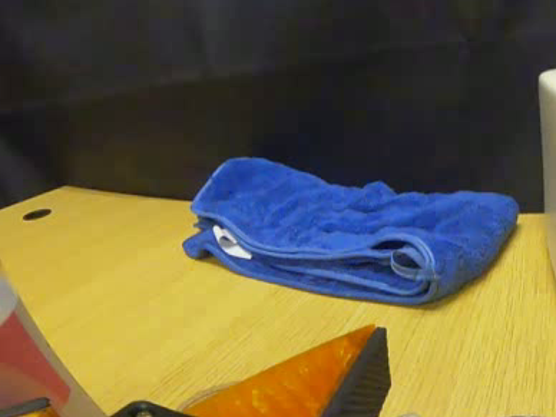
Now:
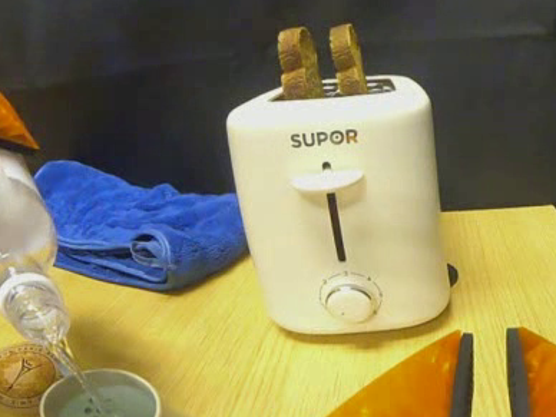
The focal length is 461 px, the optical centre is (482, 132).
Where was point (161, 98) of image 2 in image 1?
[380, 87]
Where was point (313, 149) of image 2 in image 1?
out of view
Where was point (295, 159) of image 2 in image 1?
out of view
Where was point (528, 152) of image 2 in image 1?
out of view
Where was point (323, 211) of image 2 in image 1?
out of view
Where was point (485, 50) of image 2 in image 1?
out of view
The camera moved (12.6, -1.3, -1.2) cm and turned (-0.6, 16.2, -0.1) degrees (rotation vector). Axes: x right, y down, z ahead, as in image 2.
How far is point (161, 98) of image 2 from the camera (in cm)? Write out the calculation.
Same point in image 1: (380, 87)
Lens distortion: too large to triangulate
Estimated depth ~ 41.2 cm
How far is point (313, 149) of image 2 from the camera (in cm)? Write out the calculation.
Same point in image 1: out of view, so can't triangulate
Estimated depth ~ 22.8 cm
